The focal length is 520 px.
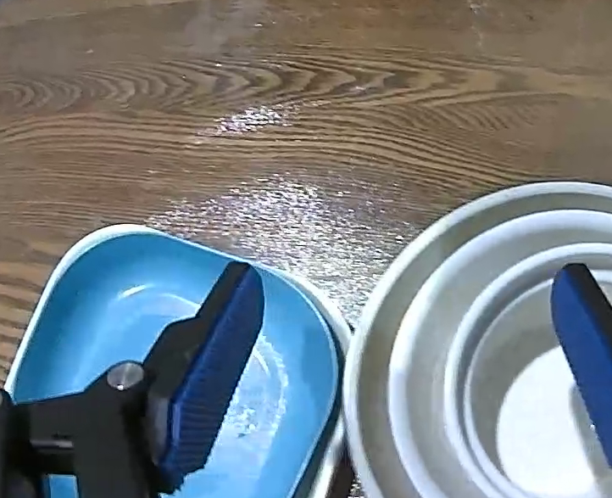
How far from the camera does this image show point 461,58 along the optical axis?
0.887ft

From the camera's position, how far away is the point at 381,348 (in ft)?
0.51

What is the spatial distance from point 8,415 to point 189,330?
0.131 feet

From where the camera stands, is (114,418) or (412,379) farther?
(412,379)

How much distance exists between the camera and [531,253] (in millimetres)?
160

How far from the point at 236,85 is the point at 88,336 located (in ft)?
0.54

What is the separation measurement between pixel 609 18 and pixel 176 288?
11.67 inches

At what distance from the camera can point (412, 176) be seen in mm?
244

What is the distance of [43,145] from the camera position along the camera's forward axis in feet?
0.99

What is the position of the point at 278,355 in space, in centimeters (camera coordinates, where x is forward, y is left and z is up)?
(20.2, 1.2, -4.2)

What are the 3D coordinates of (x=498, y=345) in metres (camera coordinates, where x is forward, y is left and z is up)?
(0.161, -0.061, -0.034)

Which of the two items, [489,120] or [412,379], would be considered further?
[489,120]

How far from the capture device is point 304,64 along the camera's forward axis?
28.9 cm

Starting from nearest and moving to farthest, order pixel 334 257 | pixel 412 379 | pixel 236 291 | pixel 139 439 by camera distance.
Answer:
1. pixel 139 439
2. pixel 236 291
3. pixel 412 379
4. pixel 334 257

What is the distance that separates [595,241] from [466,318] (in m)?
0.05

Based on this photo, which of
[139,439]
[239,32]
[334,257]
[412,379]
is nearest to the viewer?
[139,439]

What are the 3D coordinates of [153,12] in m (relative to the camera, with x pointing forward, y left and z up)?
(0.342, 0.118, 0.164)

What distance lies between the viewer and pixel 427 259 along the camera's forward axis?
0.16 m

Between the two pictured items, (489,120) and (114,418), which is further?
(489,120)

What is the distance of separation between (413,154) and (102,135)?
185mm

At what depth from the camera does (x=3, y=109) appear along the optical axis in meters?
0.33

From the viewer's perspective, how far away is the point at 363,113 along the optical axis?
265mm

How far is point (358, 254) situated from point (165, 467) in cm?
16.9
